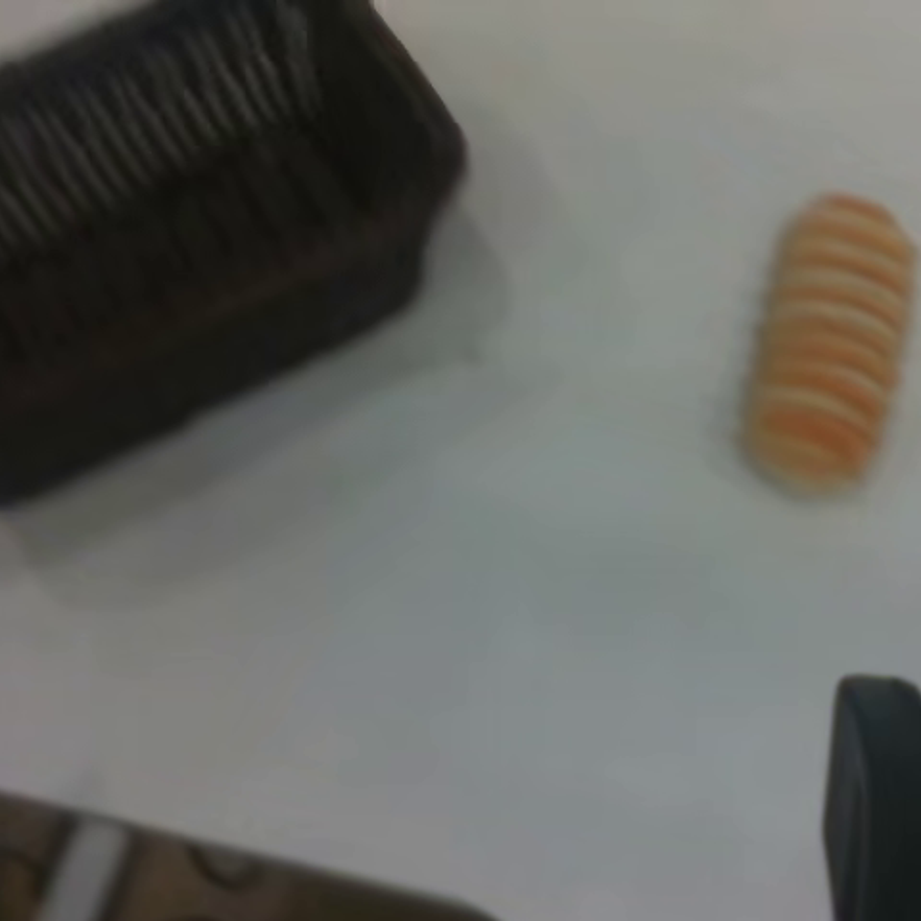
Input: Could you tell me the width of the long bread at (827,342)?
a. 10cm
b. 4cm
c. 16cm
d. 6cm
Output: d
